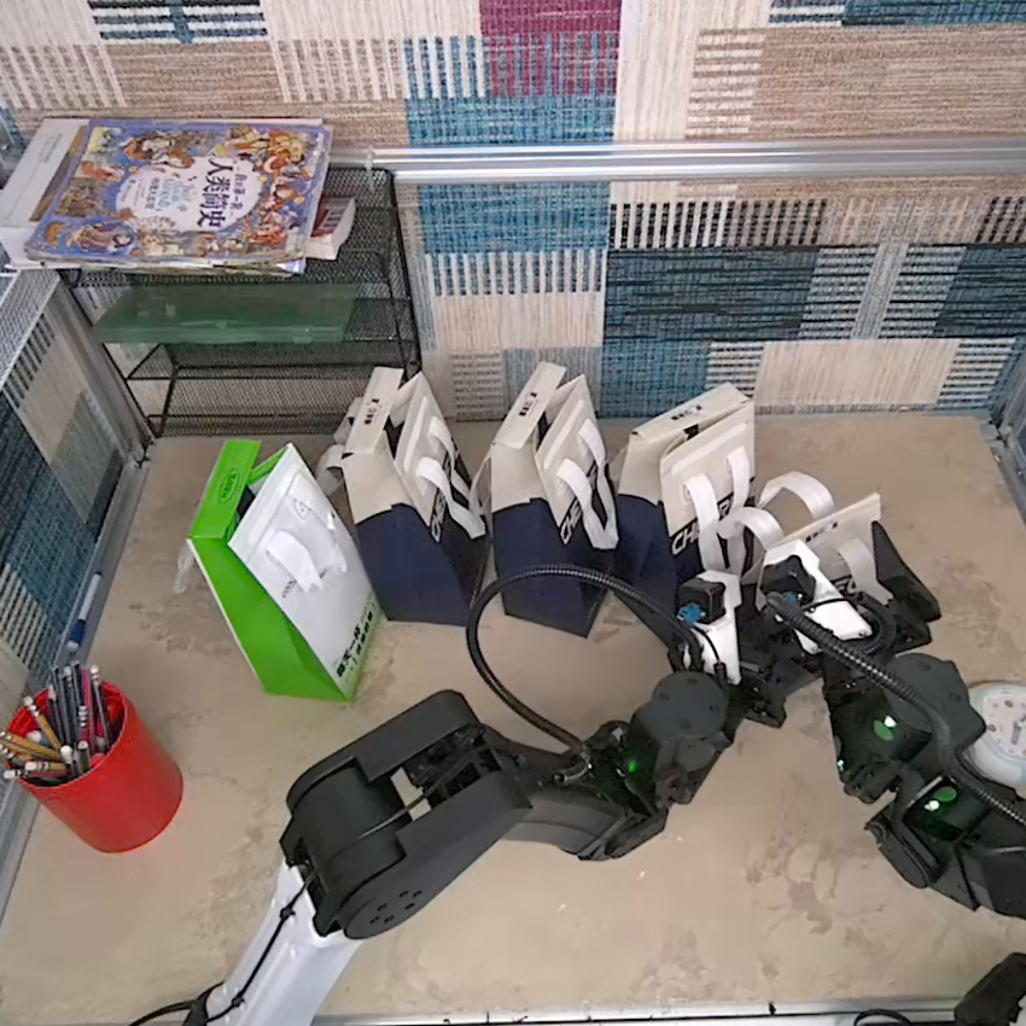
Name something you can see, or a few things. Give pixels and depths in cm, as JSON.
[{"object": "black wire mesh shelf", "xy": [193, 351], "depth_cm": 115.9}, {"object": "green folder on shelf", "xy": [188, 313], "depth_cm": 100.3}]
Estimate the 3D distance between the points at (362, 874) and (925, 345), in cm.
100.5
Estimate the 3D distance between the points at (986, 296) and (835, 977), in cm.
81.0
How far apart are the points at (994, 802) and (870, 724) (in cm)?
8.5
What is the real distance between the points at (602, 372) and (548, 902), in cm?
66.4
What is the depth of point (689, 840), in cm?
88.2
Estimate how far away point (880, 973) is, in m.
0.807
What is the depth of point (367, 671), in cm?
100.0
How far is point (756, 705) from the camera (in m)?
0.791
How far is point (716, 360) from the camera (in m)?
1.210
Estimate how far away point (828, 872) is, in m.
0.863
